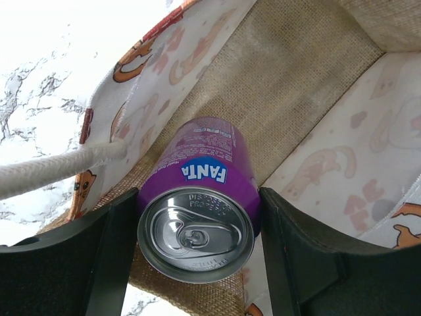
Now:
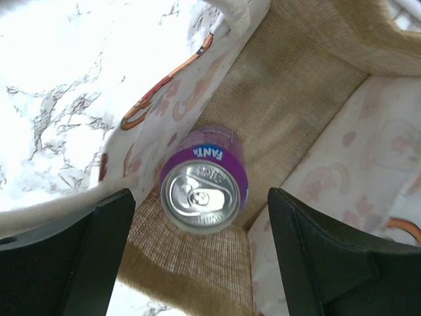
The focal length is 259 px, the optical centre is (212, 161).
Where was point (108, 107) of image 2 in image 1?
[81, 87]
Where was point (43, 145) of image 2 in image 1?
[11, 132]
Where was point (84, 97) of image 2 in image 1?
[53, 77]
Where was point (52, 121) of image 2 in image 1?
[19, 104]
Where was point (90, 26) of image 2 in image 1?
out of view
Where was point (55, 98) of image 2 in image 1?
[20, 78]
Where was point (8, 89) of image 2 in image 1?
out of view
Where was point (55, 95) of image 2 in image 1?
[20, 74]
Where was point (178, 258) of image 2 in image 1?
hidden
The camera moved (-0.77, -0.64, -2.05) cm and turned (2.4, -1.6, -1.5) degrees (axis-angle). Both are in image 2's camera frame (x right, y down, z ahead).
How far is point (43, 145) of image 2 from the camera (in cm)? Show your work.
Match in image 1: (11, 132)
Lens distortion: small
With the camera's turn undone = (11, 132) rotated by (-2.4, 1.6, 1.5) degrees = (24, 138)
Disparity in x = 24 - 43 = -19 px
Pixels from centre = 24 - 212 = -188 px
Depth = (focal length * move right - pixels from centre * move ahead) / disparity = (259 * (-0.77) - (-188) * (-2.05)) / (-19) = (-199.43 - 385.4) / (-19) = -584.83 / (-19) = 30.8 cm
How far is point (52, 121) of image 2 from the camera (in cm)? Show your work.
Match in image 1: (19, 104)
Lens distortion: small
With the camera's turn undone = (19, 104) rotated by (-2.4, 1.6, 1.5) degrees = (33, 112)
Disparity in x = 33 - 52 = -19 px
Pixels from centre = 33 - 212 = -179 px
Depth = (focal length * move right - pixels from centre * move ahead) / disparity = (259 * (-0.77) - (-179) * (-2.05)) / (-19) = (-199.43 - 366.95) / (-19) = -566.38 / (-19) = 29.8 cm
